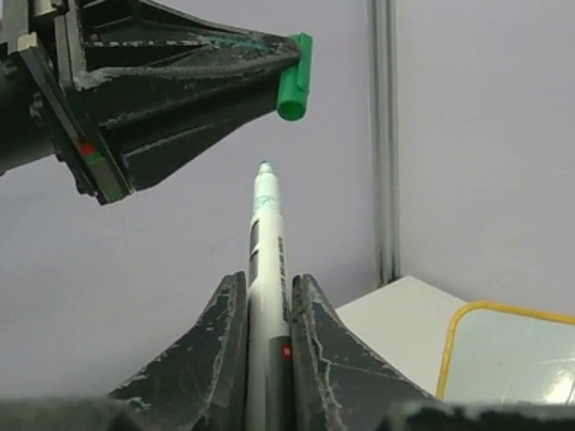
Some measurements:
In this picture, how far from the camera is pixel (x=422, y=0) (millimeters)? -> 863
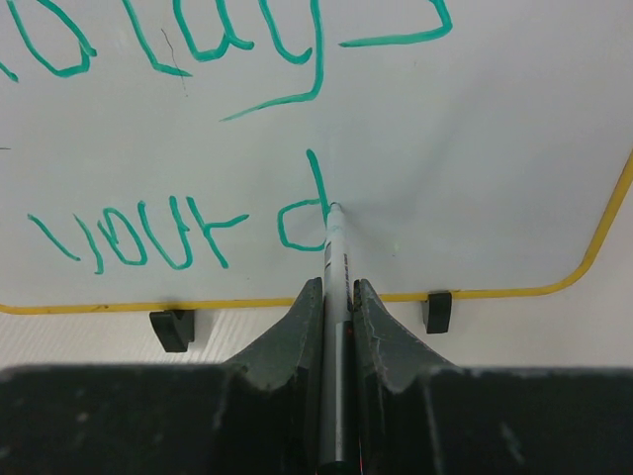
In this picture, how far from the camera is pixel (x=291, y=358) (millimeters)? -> 80
